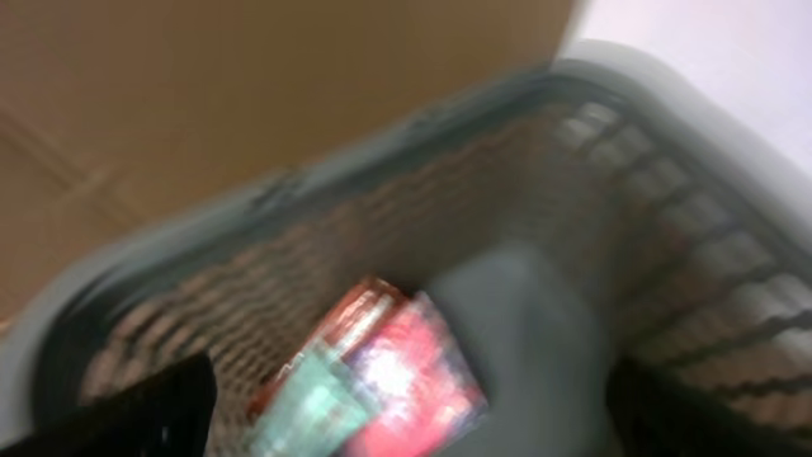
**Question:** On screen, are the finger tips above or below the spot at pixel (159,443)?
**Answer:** Above.

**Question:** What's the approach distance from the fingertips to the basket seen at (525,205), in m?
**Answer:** 0.317m.

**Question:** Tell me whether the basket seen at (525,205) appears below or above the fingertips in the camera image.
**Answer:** Above.

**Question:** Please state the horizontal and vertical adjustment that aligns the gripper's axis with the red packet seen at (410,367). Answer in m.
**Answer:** Right by 0.001m, down by 0.218m.

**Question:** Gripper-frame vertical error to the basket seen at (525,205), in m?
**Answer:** Down by 0.090m.

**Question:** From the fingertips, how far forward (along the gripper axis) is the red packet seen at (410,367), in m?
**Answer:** 0.223m.

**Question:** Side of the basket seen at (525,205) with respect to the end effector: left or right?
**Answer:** Right.

